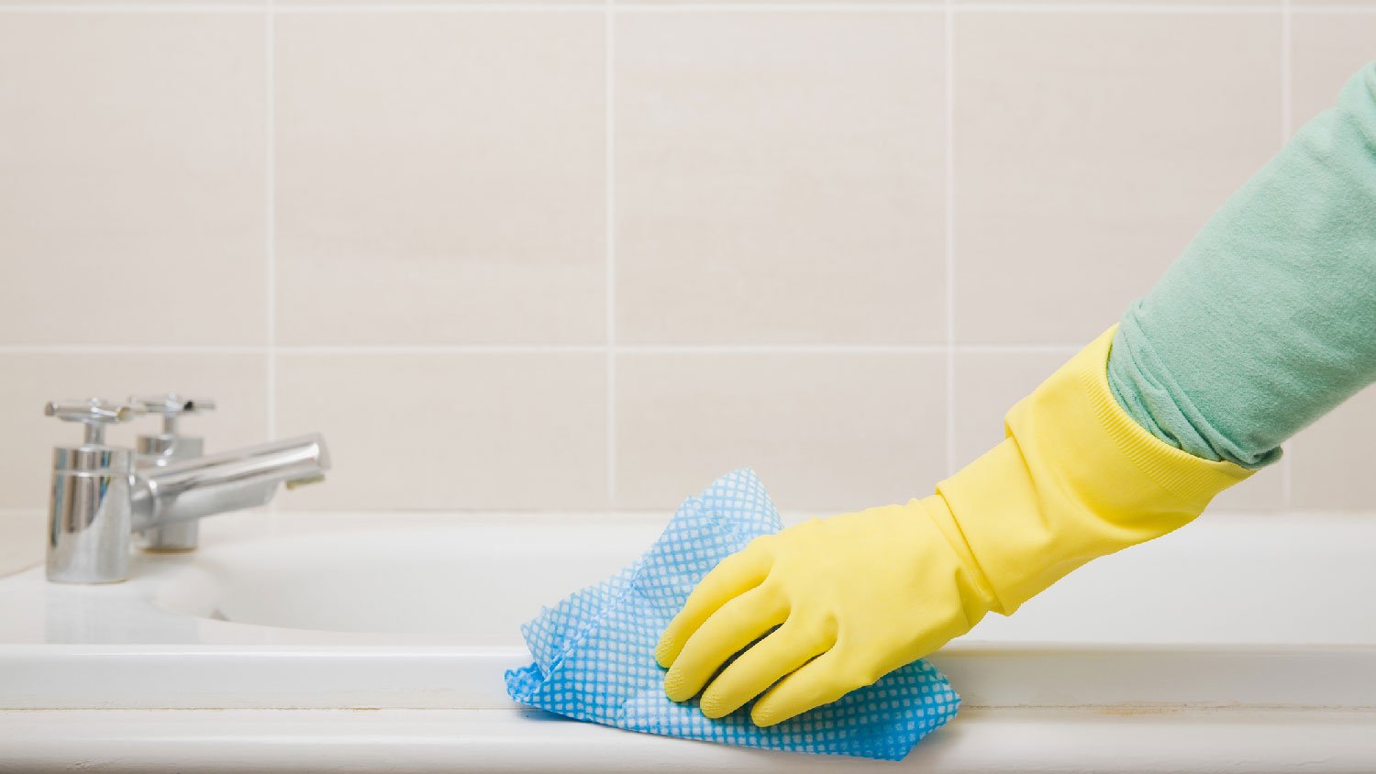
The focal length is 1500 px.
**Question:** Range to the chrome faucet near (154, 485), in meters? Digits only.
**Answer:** 0.801

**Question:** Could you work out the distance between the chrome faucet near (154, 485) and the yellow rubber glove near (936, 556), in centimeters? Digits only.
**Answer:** 44.1

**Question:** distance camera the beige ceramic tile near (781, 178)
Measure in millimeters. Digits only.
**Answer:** 1016

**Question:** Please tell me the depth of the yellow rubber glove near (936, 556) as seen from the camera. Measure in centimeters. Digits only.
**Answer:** 57.9

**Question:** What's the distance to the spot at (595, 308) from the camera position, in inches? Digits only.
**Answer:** 39.9

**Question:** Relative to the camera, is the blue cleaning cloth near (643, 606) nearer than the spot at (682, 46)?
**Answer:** yes

